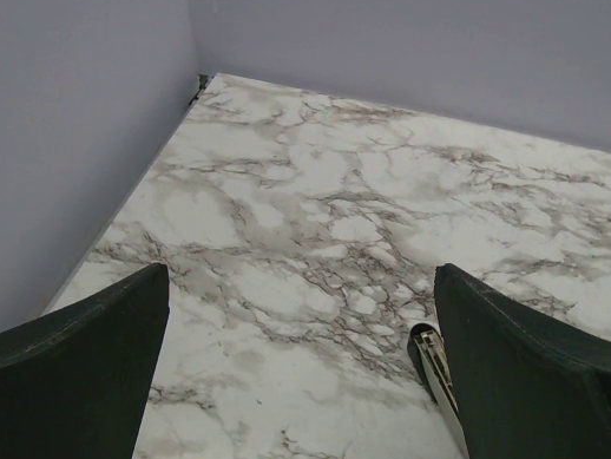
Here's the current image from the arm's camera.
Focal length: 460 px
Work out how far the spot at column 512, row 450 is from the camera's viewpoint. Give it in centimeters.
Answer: Around 9.0 cm
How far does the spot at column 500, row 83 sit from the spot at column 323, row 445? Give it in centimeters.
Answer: Around 52.0 cm
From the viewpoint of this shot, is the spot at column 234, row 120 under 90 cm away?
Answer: Yes
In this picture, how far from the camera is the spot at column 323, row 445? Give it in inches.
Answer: Around 15.1 in
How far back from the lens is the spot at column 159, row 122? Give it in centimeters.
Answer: Around 64.6 cm
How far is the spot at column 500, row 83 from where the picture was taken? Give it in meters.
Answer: Around 0.626 m
